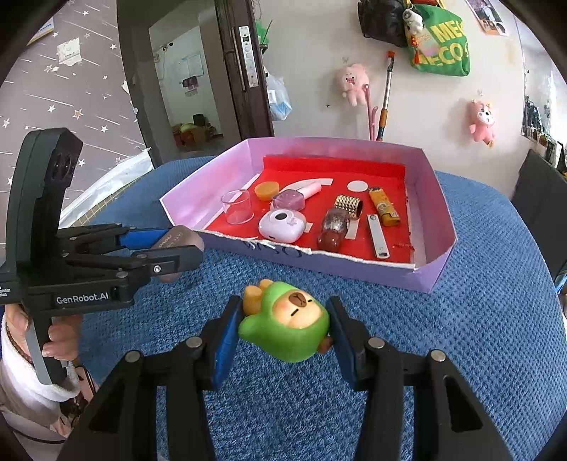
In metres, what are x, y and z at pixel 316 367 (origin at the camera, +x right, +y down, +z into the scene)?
(0.023, 0.089, 0.140)

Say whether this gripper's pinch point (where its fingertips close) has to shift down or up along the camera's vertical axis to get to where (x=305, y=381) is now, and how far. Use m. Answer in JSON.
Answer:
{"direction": "down", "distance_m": 0.060}

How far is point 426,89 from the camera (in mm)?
693

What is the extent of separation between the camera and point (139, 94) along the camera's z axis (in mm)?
1365

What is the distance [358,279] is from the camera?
0.620 feet

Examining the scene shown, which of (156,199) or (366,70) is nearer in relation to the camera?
(156,199)

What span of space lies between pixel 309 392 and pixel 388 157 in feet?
1.062

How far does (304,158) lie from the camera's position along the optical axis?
1.133 ft

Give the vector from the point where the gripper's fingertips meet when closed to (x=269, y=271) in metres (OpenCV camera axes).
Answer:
(-0.015, -0.011, 0.086)

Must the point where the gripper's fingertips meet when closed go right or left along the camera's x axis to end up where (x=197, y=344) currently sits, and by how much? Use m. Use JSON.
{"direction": "left", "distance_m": 0.034}

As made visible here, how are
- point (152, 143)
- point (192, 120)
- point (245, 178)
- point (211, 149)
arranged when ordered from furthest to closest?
point (192, 120) → point (211, 149) → point (152, 143) → point (245, 178)

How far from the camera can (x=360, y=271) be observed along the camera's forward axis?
17.5cm

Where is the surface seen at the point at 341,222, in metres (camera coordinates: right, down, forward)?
(0.059, -0.024, 0.220)

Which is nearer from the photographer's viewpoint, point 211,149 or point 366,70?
point 366,70

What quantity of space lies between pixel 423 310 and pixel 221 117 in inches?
63.82

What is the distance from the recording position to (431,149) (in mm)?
900

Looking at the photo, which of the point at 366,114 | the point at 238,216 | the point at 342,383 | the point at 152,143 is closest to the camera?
the point at 342,383

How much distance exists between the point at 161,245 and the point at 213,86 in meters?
1.532

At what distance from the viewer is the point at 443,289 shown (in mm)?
165

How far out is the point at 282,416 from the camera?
0.378ft

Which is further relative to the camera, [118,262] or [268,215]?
[268,215]

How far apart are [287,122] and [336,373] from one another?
1370mm

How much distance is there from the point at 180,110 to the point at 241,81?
4.332 meters

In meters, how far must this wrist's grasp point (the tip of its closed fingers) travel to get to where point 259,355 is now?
0.057

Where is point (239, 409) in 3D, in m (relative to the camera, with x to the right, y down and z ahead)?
(-0.032, 0.117, 0.121)

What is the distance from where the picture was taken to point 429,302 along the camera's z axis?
0.159 meters

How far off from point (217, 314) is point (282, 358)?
4.38 inches
